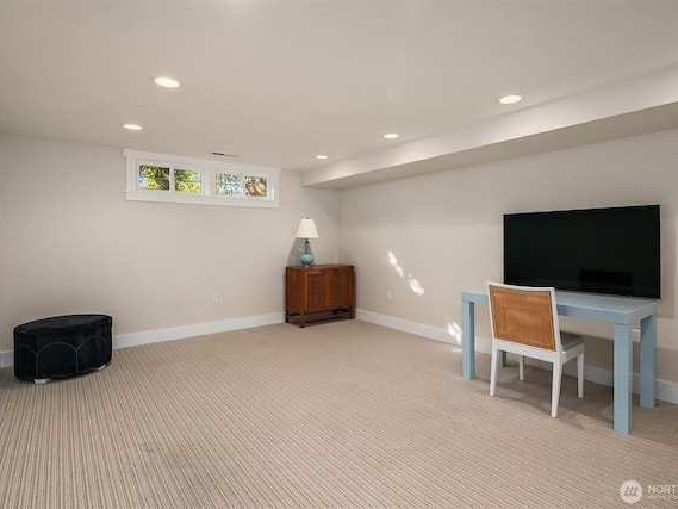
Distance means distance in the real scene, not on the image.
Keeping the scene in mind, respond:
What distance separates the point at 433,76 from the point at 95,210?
386 centimetres

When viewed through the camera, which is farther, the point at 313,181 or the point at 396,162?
the point at 313,181

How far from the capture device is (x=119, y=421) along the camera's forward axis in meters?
2.74

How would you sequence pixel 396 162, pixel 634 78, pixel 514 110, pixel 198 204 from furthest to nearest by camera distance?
pixel 198 204
pixel 396 162
pixel 514 110
pixel 634 78

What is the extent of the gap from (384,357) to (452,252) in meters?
1.47

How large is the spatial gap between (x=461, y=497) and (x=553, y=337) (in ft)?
4.52

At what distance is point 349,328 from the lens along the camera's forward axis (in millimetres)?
5471

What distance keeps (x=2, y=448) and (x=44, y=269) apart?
7.50ft

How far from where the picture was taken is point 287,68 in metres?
2.44

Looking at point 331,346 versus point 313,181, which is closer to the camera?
point 331,346

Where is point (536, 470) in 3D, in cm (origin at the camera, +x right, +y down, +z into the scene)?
(106, 116, 210)

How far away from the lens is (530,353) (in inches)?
115

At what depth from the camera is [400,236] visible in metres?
5.31

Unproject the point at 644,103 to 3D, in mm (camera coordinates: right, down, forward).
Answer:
(1949, -966, 2487)

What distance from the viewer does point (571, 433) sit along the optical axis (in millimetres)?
2498

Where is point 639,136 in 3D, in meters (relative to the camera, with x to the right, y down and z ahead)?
(2.38, -0.94, 3.09)

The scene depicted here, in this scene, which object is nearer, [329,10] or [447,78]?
[329,10]

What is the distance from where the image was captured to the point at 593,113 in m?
2.72

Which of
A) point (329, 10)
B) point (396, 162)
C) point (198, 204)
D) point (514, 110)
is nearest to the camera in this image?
point (329, 10)

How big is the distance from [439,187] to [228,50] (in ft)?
10.3

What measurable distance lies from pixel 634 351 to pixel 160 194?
5072 millimetres

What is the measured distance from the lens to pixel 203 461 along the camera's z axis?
224cm

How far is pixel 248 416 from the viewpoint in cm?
282
